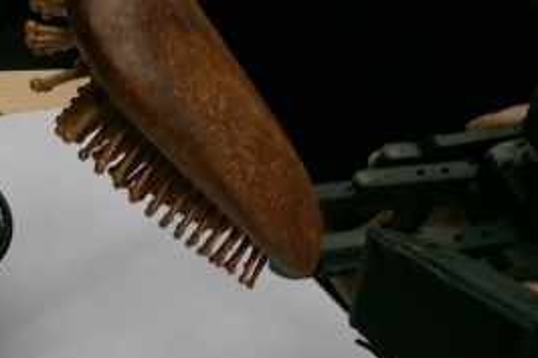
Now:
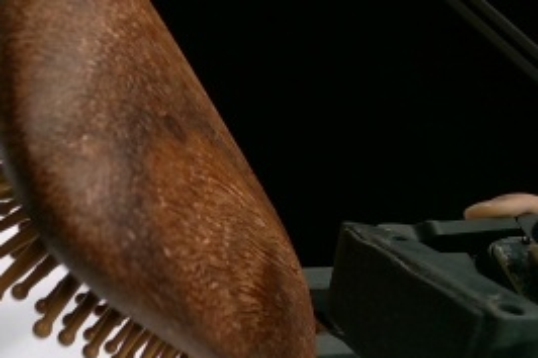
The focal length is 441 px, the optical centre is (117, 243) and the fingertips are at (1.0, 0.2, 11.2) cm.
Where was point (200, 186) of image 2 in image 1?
[200, 63]
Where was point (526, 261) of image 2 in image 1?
[520, 160]
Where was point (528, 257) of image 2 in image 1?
[522, 156]
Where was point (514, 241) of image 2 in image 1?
[510, 144]
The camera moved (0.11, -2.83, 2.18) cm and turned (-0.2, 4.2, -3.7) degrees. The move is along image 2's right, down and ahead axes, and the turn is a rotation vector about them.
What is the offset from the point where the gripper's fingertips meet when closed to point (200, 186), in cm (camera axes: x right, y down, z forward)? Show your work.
Same point in image 1: (200, 63)
Lens distortion: small
Without the rotation = (200, 63) rotated by (0.2, -4.2, 3.7) degrees = (178, 68)
Parallax in y = 68 - 186 = -118 px
Pixels from centre = 68 - 243 = -175 px
Depth = (focal length * move down - pixels from centre * move ahead) / parallax = (441 * (-2.83) - (-175) * 2.18) / (-118) = (-1248.03 - (-381.5)) / (-118) = -866.53 / (-118) = 7.3 cm
Right of the camera = (x - centre x) * depth / focal length = (200 - 117) * 7.3 / 441 = 1.4 cm
Down from the camera = (y - centre y) * depth / focal length = (186 - 243) * 7.3 / 441 = -0.9 cm
Offset = (right, down, depth) - fingertips = (1.4, -0.9, 7.3) - (1.0, 0.2, 11.2) = (0.4, -1.1, -3.9) cm
Is that point where the fingertips would close? no
